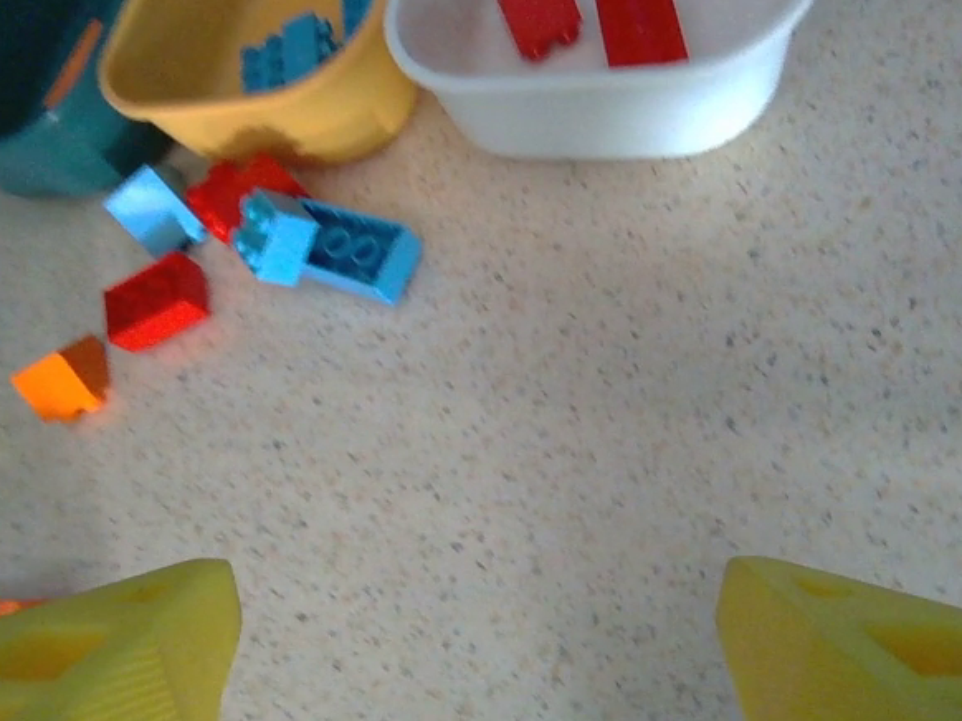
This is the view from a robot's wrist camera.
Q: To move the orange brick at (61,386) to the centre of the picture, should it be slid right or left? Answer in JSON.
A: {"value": "right"}
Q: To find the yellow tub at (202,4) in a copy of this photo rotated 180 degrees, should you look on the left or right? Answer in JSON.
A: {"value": "right"}
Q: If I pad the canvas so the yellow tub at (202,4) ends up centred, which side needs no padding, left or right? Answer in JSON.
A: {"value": "right"}
